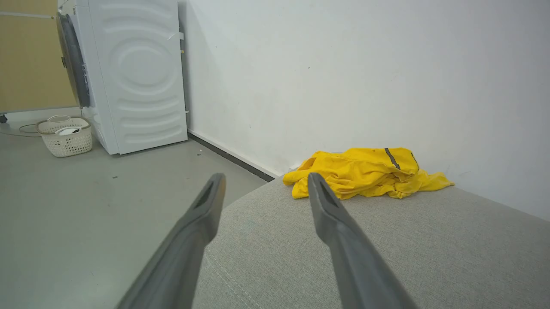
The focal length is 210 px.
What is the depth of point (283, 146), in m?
0.99
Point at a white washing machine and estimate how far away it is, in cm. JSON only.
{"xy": [133, 73], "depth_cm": 110.9}
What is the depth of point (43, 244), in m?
0.66
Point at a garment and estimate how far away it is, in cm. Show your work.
Position in the image: (365, 171)
Opposite edges: (367, 148), (368, 196)
Apparent span = sqrt((368 - 367)^2 + (196 - 148)^2) = 48 px
True span ≈ 9.3 cm
Distance = focal length * true span / apparent span = 210 * 9.3 / 48 = 40.7 cm
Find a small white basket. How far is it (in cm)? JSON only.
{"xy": [65, 135], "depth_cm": 113.2}
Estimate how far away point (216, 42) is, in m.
1.11
